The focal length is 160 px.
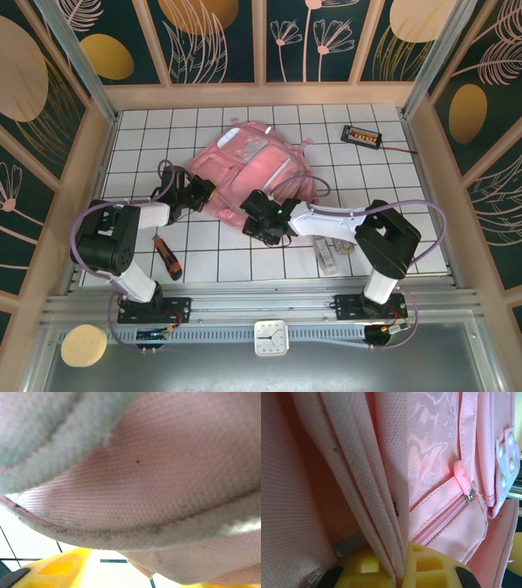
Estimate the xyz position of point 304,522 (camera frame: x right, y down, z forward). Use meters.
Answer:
(-0.031, 0.011, 0.058)

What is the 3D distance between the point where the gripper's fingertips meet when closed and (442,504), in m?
0.058

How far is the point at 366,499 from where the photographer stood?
2.24 inches

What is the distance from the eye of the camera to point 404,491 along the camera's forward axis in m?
0.070

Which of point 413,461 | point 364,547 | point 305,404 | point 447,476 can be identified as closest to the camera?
point 305,404

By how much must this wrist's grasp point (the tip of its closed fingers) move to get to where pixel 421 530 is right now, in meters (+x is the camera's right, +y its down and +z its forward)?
(0.021, -0.006, 0.024)

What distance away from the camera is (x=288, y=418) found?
0.055 meters

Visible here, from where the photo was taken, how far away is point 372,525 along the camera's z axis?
6.1 cm

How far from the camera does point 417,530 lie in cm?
11.5

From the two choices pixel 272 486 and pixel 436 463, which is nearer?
pixel 272 486

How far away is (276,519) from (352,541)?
3.6 cm

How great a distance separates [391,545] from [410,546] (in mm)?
23

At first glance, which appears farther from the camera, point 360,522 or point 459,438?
point 459,438

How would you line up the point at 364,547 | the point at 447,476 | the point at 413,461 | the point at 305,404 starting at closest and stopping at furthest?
1. the point at 305,404
2. the point at 364,547
3. the point at 413,461
4. the point at 447,476

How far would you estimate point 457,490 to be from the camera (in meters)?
0.141

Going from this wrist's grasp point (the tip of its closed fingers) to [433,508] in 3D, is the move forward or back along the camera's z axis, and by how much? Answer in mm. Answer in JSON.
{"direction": "forward", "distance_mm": 29}

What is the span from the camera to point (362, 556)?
0.072 m

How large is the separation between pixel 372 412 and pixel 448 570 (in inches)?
2.62

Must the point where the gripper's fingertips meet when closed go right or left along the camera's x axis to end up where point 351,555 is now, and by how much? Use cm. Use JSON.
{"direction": "left", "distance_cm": 1.9}

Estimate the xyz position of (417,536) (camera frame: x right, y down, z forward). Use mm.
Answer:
(19, 32, 115)

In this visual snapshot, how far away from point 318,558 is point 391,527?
0.104ft

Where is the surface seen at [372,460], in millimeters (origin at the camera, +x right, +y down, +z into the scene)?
(-6, -11, 57)

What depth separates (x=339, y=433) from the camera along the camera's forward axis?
0.161ft

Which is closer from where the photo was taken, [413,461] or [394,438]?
[394,438]

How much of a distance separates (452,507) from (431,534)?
1.27 inches

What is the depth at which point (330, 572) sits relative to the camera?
0.198 feet
